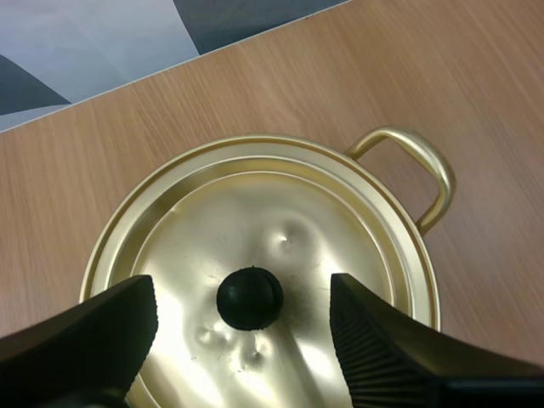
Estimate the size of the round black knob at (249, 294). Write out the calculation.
Physical size ~ 2.6 cm
Edge pixels: (249, 267), (249, 331)
Size in pixels = 331 - 267 = 64 px
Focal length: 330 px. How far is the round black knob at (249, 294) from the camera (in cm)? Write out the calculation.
Distance from the camera = focal length * physical size / size in pixels = 330 * 2.6 / 64 = 13.4 cm
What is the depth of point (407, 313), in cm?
15.3
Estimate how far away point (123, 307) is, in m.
0.099
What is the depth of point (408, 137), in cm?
14.6
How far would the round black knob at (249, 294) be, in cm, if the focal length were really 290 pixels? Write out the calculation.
Distance from the camera = focal length * physical size / size in pixels = 290 * 2.6 / 64 = 11.8 cm
